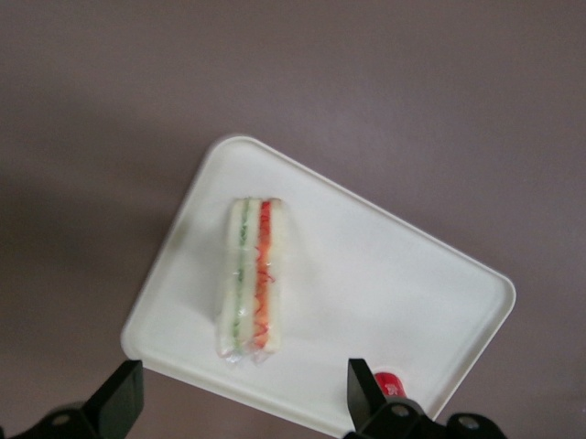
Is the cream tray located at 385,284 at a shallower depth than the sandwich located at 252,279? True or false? false
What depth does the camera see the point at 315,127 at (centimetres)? 34.5 cm or so.
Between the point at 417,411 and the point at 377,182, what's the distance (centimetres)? Roughly 28.0 cm.
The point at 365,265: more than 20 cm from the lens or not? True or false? true
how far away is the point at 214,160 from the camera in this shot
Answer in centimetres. 34.1 cm, roughly.
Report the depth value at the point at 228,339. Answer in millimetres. 281 mm.
